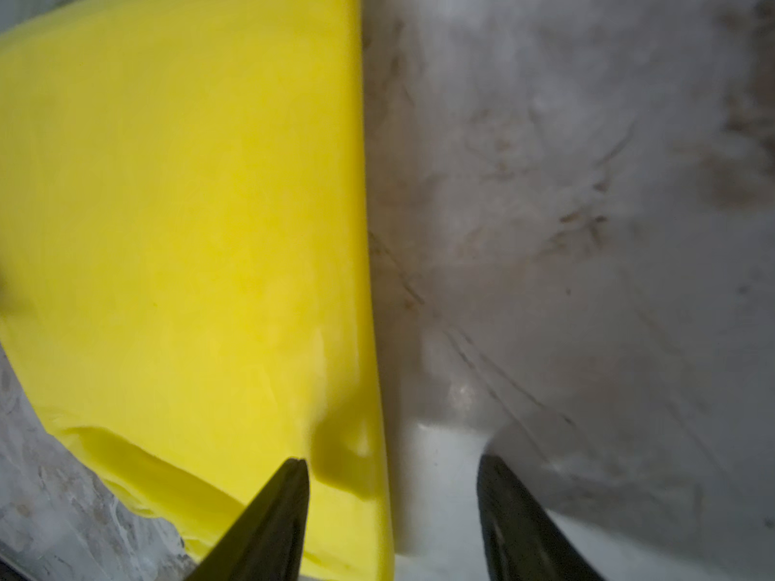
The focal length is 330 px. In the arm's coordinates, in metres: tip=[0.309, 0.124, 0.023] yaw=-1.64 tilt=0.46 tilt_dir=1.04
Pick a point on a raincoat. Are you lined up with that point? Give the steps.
Raincoat: at (164, 227)
Where the gripper would land: (410, 450)
Offset right in the picture ≈ -0.079 m
Offset up in the picture ≈ 0.064 m
Picture right, in the arm's axes = (cos(yaw), sin(yaw)) = (cos(-1.64), sin(-1.64)) = (-0.069, -0.998)
Picture up, in the arm's axes = (-sin(yaw), cos(yaw)) = (0.998, -0.069)
Move = offset right × picture right + offset up × picture up = -0.079 × (-0.069, -0.998) + 0.064 × (0.998, -0.069) = (0.069, 0.074) m
New position = tip + move = (0.309, 0.124) + (0.069, 0.074) = (0.378, 0.198) m
Length of the move = √(0.069² + 0.074²) = 0.101 m
Lined up (within 0.02 m)? 0.101 ≥ 0.02, so no
